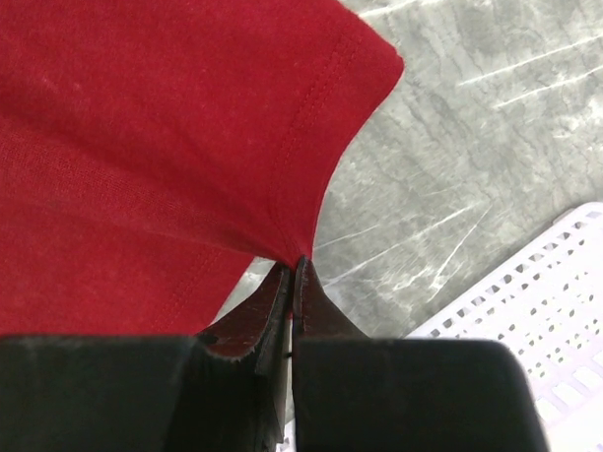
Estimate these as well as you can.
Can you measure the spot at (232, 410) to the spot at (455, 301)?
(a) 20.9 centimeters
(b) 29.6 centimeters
(a) 20.9 centimeters
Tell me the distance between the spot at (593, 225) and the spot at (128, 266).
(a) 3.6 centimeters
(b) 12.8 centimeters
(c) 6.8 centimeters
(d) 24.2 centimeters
(d) 24.2 centimeters
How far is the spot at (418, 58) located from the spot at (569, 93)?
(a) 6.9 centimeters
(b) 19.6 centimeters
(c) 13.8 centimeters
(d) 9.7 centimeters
(d) 9.7 centimeters
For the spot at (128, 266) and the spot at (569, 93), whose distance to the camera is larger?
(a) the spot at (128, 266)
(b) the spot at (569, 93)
(b) the spot at (569, 93)
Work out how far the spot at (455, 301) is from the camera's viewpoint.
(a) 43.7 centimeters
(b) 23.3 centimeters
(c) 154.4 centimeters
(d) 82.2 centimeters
(b) 23.3 centimeters
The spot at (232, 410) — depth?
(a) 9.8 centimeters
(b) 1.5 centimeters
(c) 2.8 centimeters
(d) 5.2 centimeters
(d) 5.2 centimeters
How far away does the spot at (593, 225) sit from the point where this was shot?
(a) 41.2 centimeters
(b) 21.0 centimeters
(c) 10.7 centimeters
(b) 21.0 centimeters
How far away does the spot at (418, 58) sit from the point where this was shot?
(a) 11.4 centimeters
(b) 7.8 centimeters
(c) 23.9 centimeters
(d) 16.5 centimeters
(d) 16.5 centimeters
